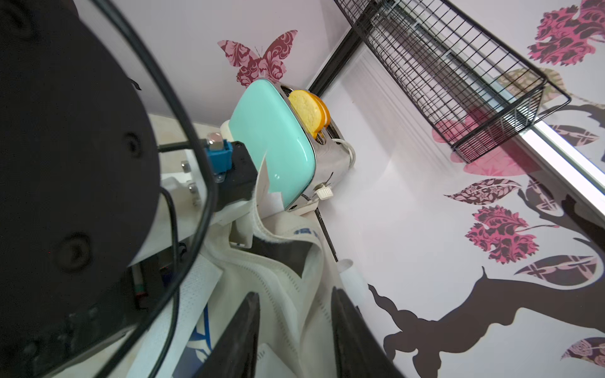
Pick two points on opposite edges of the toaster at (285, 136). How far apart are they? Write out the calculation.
Real size: about 27.7 cm
Edges: (246, 88), (331, 193)
Size in pixels = sqrt((331 - 246)^2 + (193 - 88)^2) = 135 px
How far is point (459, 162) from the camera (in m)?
0.391
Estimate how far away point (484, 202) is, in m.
0.363
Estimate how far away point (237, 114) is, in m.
0.488
